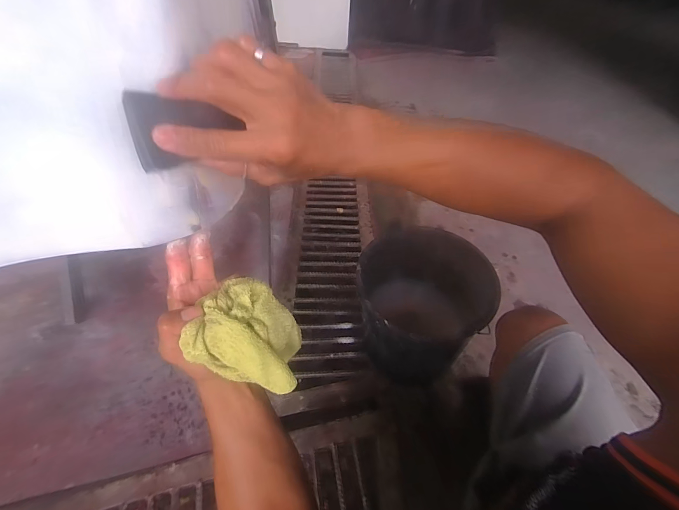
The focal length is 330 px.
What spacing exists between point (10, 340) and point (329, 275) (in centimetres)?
89.4

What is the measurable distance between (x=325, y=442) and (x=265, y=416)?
0.493 m

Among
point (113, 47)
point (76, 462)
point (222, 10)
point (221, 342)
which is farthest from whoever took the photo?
point (76, 462)

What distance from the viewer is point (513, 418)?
1.678 ft

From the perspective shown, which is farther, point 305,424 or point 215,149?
point 305,424

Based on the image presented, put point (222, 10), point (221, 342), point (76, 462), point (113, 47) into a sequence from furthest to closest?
point (76, 462), point (222, 10), point (221, 342), point (113, 47)

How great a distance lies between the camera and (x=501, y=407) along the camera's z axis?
0.535 metres

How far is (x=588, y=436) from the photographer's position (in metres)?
0.463

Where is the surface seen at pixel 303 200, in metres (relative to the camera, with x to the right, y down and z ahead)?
(-0.148, -0.225, 1.351)

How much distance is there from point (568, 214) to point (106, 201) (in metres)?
0.375

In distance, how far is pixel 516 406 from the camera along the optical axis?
1.678ft

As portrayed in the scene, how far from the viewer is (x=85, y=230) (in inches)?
11.05

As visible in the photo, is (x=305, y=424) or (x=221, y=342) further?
(x=305, y=424)

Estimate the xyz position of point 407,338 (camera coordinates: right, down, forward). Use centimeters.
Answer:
(13.4, 16.4, 64.2)

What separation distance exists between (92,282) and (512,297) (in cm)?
130.5

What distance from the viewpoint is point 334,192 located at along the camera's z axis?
1390 mm

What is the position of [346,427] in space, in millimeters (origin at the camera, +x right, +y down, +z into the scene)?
(18, 421, 798)

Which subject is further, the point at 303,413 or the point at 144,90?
the point at 303,413

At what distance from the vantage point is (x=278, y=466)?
1.131ft

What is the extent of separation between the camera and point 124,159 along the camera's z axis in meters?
0.251

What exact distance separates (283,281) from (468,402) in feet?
2.048

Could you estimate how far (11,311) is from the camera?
91.2 cm
